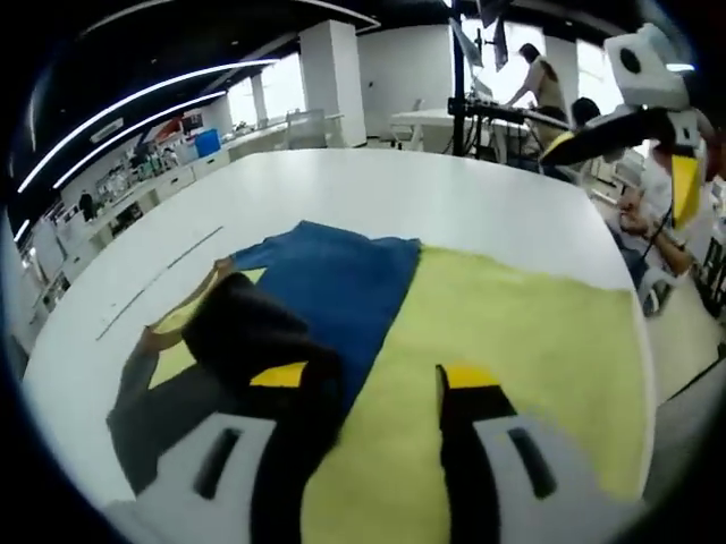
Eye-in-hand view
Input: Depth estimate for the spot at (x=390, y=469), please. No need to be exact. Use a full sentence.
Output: The distance between the lens and the spot at (x=390, y=469) is 89 millimeters.
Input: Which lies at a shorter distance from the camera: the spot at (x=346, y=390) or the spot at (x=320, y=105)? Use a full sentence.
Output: Of the spot at (x=346, y=390) and the spot at (x=320, y=105), the camera is closer to the spot at (x=346, y=390).
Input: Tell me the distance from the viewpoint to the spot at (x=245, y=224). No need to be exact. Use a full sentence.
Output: The spot at (x=245, y=224) lies at roughly 320 millimeters from the camera.
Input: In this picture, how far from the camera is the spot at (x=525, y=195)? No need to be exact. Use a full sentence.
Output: In camera coordinates, the spot at (x=525, y=195) has a depth of 322 millimeters.
